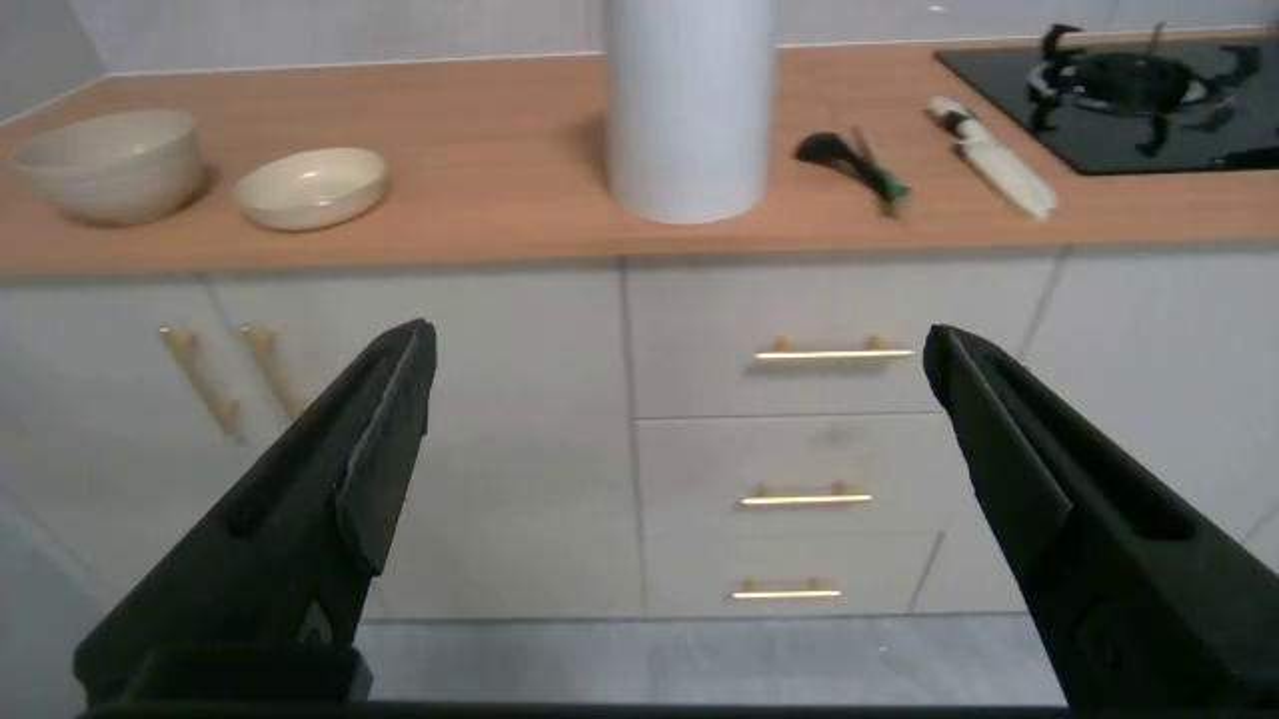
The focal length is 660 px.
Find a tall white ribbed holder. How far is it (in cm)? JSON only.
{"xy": [688, 100], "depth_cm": 49.1}
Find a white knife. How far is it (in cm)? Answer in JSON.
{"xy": [992, 154], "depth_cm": 62.2}
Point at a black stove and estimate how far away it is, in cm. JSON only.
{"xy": [1140, 90], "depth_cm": 72.7}
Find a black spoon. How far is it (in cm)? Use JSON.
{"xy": [850, 162], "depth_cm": 61.1}
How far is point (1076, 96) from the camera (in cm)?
75.0
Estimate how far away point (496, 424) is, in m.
0.710
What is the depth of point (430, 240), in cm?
54.9
